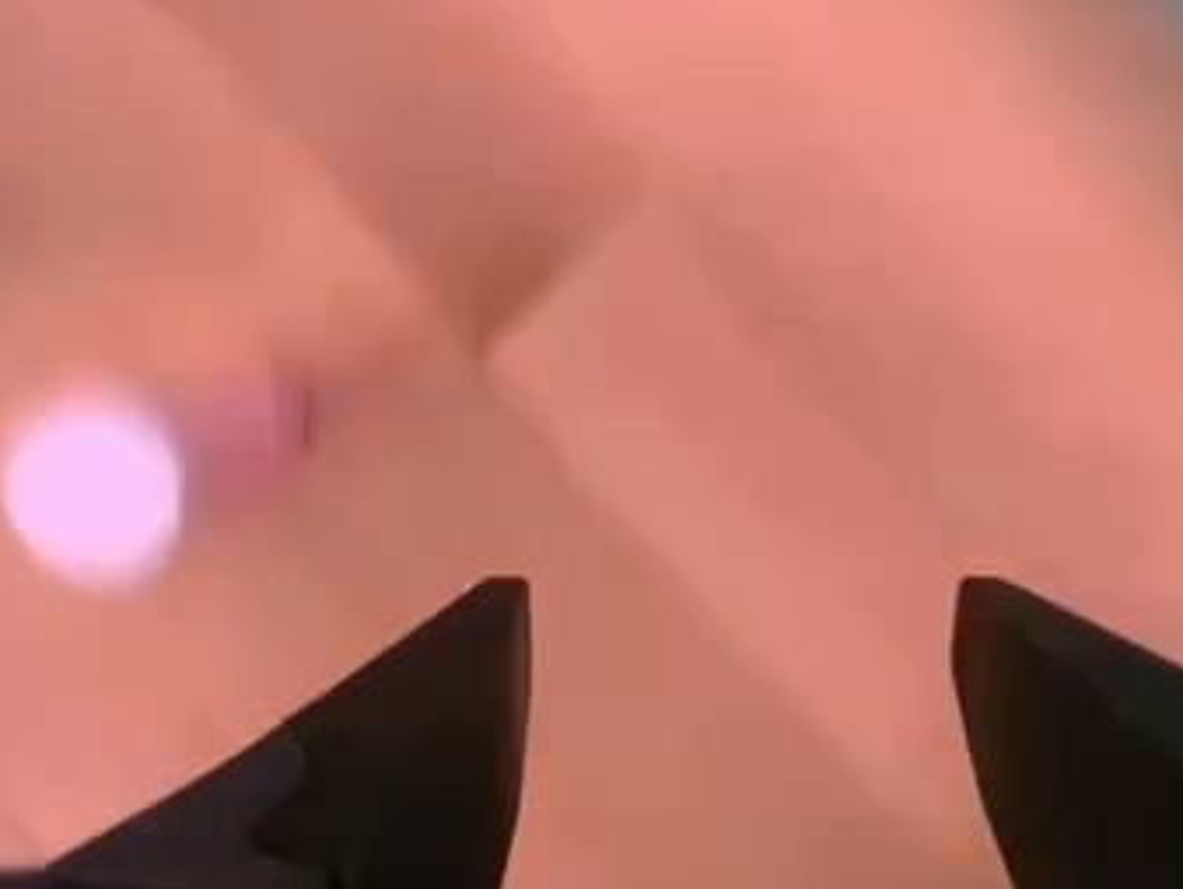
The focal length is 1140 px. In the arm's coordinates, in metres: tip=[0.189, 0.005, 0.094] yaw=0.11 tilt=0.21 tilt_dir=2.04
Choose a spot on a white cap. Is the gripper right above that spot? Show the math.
White cap: at (89, 463)
Going straight down, the gripper lands at: (761, 448)
Offset right in the image: about -0.090 m
Offset up in the image: about 0.008 m
Image right, in the arm's axes = (cos(yaw), sin(yaw)) = (cos(0.11), sin(0.11)) = (0.994, 0.110)
Image up, in the arm's axes = (-sin(yaw), cos(yaw)) = (-0.110, 0.994)
Move = offset right * image right + offset up * image up = -0.090 * (0.994, 0.110) + 0.008 * (-0.110, 0.994) = (-0.090, -0.002) m
Target = tip + move = (0.189, 0.005) + (-0.090, -0.002) = (0.099, 0.003) m
Length of the move = sqrt((-0.090)^2 + (-0.002)^2) = 0.090 m
Lined up (within 0.02 m)? 0.090 >= 0.02, so no
